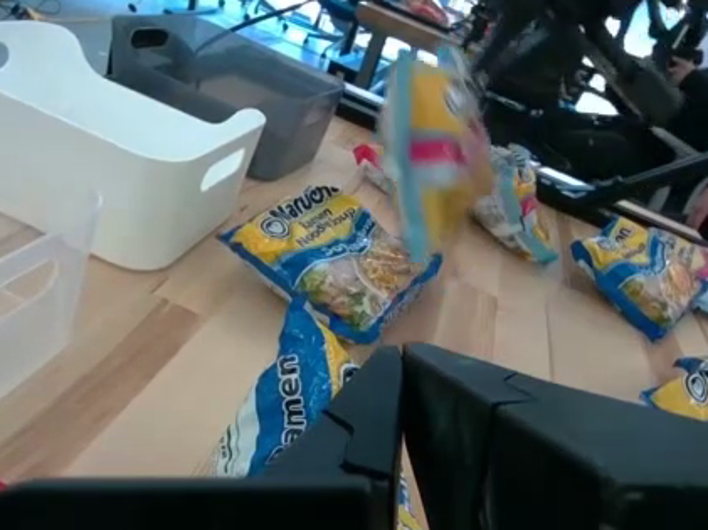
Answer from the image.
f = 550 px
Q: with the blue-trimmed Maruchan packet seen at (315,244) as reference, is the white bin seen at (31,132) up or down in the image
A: up
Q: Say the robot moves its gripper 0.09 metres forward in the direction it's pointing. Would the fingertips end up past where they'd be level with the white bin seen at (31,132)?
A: no
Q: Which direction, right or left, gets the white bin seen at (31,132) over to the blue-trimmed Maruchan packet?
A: right
